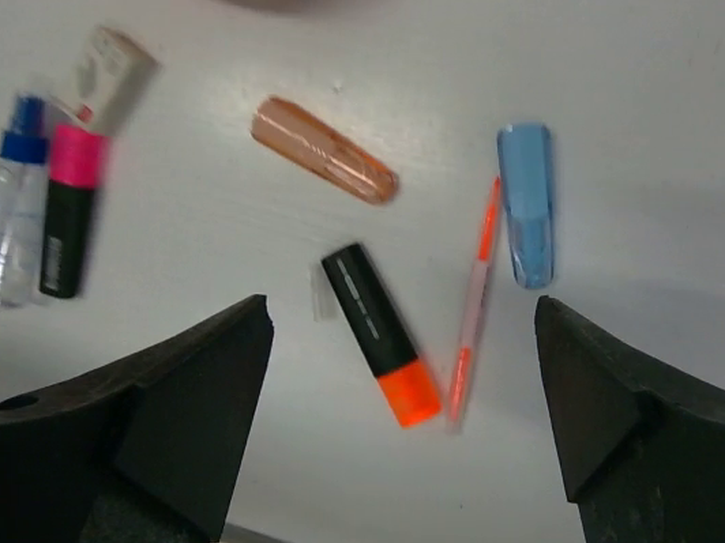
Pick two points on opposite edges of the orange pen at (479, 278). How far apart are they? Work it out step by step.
Physical size ~ 14.4 cm
Endpoints: (452, 430), (498, 178)
Size in pixels = sqrt((498 - 452)**2 + (430 - 178)**2) = 256 px
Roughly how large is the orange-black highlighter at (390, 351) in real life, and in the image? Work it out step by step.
Physical size ~ 10.3 cm
Endpoints: (340, 250), (424, 419)
Size in pixels = sqrt((424 - 340)**2 + (419 - 250)**2) = 189 px
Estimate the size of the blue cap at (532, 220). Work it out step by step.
Physical size ~ 8.3 cm
Endpoints: (523, 124), (539, 287)
Size in pixels = sqrt((539 - 523)**2 + (287 - 124)**2) = 164 px
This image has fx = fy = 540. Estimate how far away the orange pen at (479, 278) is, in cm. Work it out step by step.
Distance from the camera = focal length * physical size / size in pixels = 540 * 14.4 / 256 = 30.4 cm
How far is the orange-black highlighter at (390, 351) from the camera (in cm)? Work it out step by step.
Distance from the camera = focal length * physical size / size in pixels = 540 * 10.3 / 189 = 29.4 cm
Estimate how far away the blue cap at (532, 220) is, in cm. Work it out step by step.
Distance from the camera = focal length * physical size / size in pixels = 540 * 8.3 / 164 = 27.3 cm
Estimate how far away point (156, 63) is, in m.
0.306
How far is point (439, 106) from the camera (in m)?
0.284
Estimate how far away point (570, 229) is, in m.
0.280
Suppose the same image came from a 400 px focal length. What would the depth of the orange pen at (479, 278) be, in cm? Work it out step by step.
Distance from the camera = focal length * physical size / size in pixels = 400 * 14.4 / 256 = 22.5 cm
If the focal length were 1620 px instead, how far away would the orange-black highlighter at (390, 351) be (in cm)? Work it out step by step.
Distance from the camera = focal length * physical size / size in pixels = 1620 * 10.3 / 189 = 88.3 cm
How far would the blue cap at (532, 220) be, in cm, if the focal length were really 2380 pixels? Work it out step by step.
Distance from the camera = focal length * physical size / size in pixels = 2380 * 8.3 / 164 = 120.5 cm
